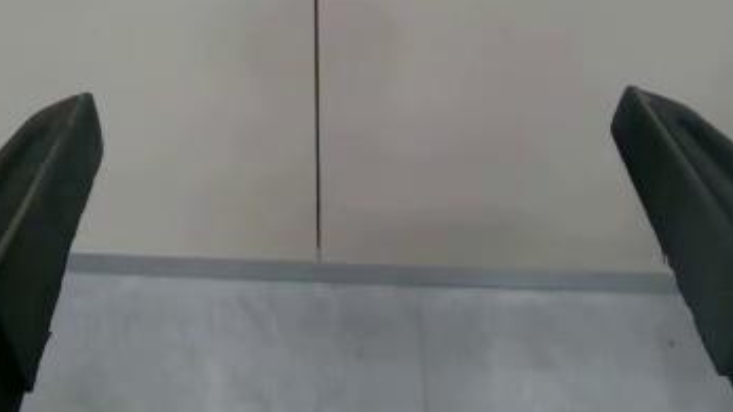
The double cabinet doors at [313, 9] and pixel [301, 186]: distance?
18.9 centimeters
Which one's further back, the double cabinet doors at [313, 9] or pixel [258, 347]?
pixel [258, 347]
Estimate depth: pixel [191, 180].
63.3 centimeters
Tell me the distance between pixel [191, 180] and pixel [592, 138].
35.7 centimeters
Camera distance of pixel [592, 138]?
60.0 centimeters
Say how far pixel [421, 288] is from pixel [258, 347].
21.2 centimeters
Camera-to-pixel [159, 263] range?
83.1 centimeters
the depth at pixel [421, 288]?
87.5 centimeters
